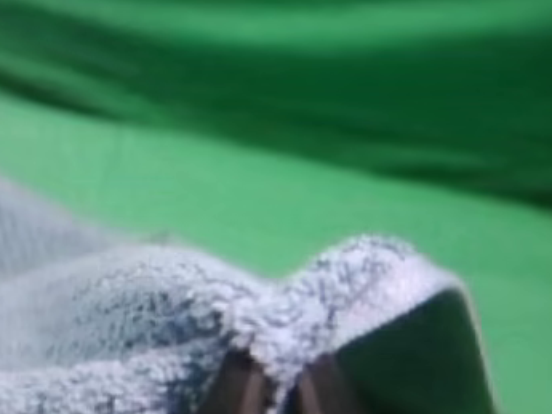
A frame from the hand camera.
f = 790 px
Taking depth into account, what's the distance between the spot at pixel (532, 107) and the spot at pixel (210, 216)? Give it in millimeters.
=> About 201 mm
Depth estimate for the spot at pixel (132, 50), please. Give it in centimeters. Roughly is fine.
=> About 52 cm
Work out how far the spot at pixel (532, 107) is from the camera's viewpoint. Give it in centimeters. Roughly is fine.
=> About 46 cm
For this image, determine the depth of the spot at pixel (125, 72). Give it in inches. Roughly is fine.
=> About 21 in
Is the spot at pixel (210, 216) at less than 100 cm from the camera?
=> Yep
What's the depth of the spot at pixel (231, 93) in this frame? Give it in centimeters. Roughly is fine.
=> About 53 cm
